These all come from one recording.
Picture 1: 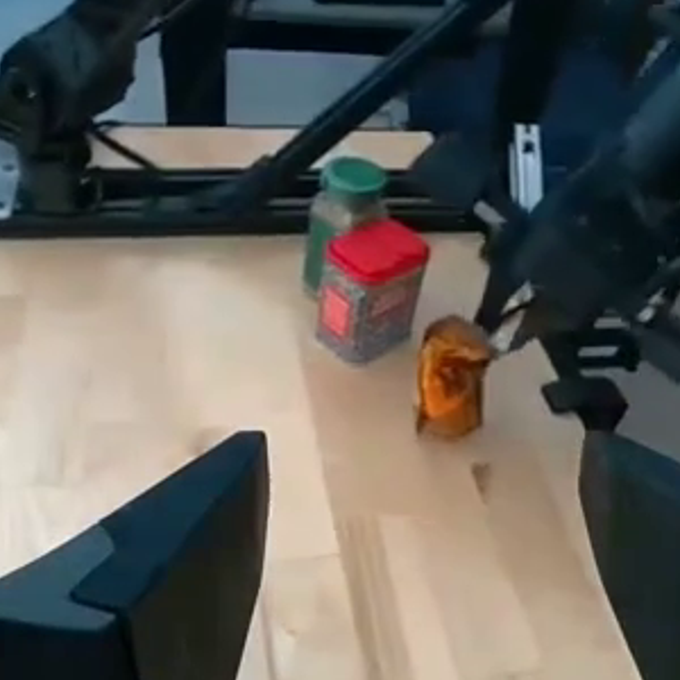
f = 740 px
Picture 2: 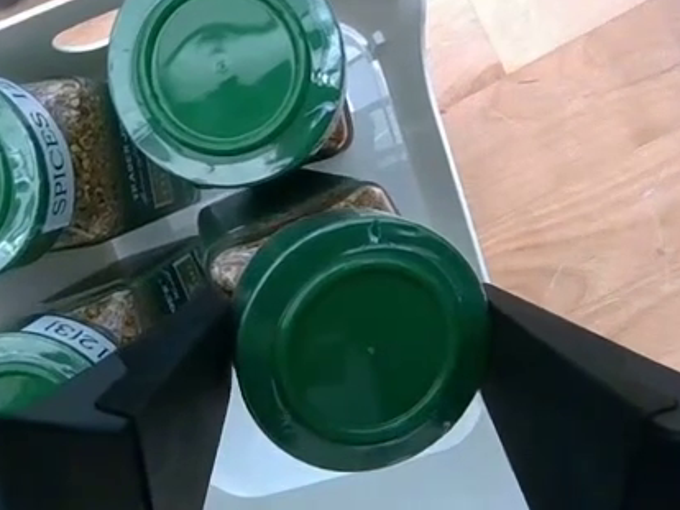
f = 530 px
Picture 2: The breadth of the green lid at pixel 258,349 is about 4.3 cm.
